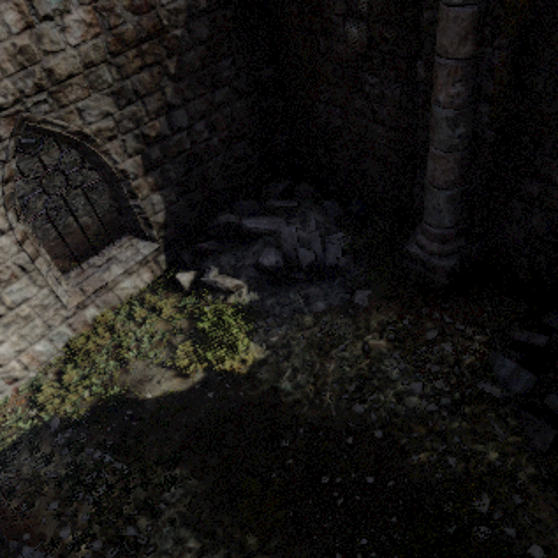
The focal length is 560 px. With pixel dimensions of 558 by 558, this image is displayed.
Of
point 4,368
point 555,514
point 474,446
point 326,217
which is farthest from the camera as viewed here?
point 326,217

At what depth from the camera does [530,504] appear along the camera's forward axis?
7267 mm

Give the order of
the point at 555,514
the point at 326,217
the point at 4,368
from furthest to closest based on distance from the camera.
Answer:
the point at 326,217 → the point at 4,368 → the point at 555,514

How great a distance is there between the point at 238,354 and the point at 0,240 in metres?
4.08

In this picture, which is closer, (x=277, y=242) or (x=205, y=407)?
(x=205, y=407)

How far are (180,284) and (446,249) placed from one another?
5098mm

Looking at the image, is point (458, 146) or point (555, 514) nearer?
point (555, 514)

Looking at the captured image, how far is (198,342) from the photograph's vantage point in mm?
10425

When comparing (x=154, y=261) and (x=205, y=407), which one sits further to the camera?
(x=154, y=261)

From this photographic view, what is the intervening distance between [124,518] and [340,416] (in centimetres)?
357

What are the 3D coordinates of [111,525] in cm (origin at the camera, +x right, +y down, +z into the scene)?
(-242, 368, 847)

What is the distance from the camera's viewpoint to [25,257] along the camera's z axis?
970 cm

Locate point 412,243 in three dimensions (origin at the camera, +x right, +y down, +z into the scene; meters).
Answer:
(2.42, -0.59, 9.80)

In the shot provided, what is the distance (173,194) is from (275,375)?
4087 millimetres

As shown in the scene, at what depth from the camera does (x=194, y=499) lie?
845 cm

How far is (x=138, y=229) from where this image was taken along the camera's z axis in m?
11.2

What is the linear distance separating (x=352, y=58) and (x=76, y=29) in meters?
4.15

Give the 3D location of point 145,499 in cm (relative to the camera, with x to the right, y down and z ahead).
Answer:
(-197, 337, 863)

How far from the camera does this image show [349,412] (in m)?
8.81

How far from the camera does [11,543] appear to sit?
865 cm

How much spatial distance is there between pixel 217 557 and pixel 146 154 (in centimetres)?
674

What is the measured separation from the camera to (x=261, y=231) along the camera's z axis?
1115cm

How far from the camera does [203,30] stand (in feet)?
32.9
